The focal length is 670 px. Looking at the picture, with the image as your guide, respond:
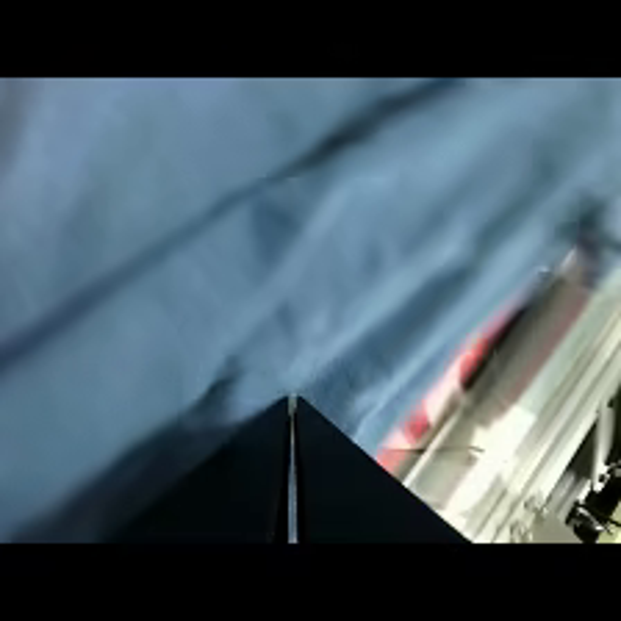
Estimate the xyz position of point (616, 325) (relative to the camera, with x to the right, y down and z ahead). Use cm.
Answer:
(25.0, 0.3, 50.8)

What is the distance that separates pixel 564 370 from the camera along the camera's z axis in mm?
454

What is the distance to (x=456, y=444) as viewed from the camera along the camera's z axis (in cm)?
37.9

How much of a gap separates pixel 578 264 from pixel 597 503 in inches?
10.95

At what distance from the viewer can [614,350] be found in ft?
1.642

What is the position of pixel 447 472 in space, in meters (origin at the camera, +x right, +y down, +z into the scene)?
(0.089, 0.085, 0.375)

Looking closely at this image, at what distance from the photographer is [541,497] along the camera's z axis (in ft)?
1.484

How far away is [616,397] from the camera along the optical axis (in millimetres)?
499

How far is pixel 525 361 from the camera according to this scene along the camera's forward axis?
0.403 metres

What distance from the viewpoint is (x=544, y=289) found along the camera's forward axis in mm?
396

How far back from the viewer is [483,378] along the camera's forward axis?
388 mm

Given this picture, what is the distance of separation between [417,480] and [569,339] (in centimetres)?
15.1

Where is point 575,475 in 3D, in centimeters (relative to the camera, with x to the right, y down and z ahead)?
(22.8, 12.3, 53.1)

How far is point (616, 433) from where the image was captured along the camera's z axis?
54.3 centimetres

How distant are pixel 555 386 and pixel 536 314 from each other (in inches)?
3.14
